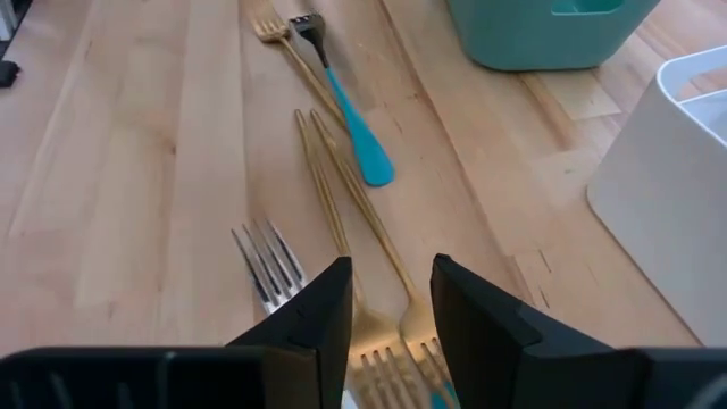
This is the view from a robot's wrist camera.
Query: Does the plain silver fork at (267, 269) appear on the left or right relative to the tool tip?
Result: Left.
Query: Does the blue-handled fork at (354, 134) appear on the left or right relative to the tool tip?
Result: Left.
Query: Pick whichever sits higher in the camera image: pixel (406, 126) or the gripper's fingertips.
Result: Pixel (406, 126).
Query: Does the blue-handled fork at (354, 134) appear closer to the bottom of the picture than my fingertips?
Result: No.
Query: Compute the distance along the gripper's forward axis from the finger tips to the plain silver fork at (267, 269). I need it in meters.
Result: 0.079 meters.
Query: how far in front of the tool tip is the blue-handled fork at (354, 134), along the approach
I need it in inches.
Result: 6.1 inches.
